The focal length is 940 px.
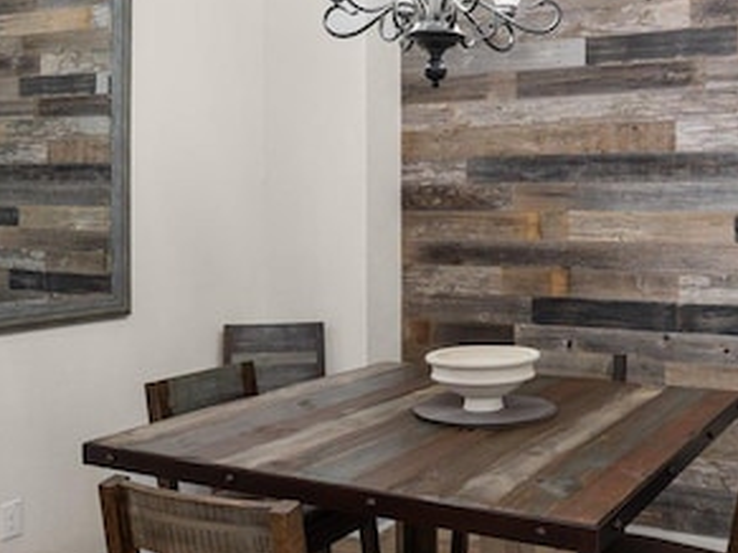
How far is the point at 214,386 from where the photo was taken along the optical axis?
107 inches

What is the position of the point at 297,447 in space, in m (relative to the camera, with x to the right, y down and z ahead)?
(-0.14, 0.36, 2.08)

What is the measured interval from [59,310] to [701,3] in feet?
8.04

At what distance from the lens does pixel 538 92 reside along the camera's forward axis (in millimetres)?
3635

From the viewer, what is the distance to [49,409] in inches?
127

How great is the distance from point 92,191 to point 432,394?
1.42 m

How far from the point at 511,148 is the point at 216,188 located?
1171 millimetres

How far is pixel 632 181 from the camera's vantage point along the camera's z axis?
136 inches

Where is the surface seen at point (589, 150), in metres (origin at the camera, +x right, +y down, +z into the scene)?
(0.85, -0.49, 3.54)

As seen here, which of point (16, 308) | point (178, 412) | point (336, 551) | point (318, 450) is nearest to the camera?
point (318, 450)

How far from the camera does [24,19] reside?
9.99ft

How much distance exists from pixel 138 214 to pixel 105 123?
0.35 m

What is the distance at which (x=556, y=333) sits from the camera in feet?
12.0

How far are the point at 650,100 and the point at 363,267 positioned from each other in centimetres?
129

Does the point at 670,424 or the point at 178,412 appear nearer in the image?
the point at 670,424

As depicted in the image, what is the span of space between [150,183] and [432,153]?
1.13 metres

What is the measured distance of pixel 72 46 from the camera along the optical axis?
3194 mm

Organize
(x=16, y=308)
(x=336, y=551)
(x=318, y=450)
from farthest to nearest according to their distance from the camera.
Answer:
(x=336, y=551)
(x=16, y=308)
(x=318, y=450)

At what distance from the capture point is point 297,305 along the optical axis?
155 inches

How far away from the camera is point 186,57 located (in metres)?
3.64

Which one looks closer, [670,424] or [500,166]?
[670,424]

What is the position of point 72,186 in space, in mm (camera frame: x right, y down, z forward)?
(-955, -301, 3232)
